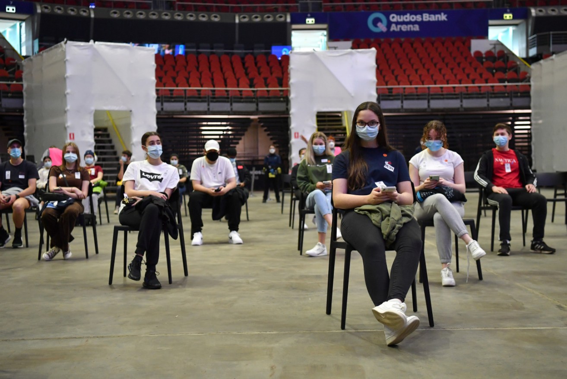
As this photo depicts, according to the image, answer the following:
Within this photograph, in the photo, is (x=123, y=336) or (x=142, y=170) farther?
(x=142, y=170)

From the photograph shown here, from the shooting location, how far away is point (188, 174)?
43.1 feet

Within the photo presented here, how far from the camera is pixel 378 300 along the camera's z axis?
3020mm

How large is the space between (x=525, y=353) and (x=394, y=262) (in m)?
0.71

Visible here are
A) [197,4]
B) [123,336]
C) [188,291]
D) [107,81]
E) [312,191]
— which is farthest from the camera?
[197,4]

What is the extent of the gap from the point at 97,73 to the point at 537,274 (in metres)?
10.2

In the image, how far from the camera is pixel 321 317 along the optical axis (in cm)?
350

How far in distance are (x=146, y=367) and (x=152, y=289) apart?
1.78 metres

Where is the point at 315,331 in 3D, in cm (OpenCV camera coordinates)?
(16, 73, 321)

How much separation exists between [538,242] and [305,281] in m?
2.61

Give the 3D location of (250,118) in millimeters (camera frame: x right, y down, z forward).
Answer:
(-961, -2067, 18188)

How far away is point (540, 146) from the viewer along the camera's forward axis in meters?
13.5

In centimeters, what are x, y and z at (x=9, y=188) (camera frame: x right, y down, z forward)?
(-297, -1, 672)

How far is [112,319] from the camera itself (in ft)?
11.5

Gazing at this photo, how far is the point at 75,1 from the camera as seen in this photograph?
20.6m

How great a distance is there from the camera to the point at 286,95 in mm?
17641

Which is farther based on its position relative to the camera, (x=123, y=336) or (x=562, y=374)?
(x=123, y=336)

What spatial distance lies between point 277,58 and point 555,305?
690 inches

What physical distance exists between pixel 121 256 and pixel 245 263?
1248 mm

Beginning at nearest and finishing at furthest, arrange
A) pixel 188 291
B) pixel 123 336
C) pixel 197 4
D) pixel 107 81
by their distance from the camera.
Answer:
pixel 123 336 → pixel 188 291 → pixel 107 81 → pixel 197 4

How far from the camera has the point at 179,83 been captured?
17.9 metres

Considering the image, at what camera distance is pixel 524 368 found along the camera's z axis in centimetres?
258

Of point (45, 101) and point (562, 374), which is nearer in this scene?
point (562, 374)
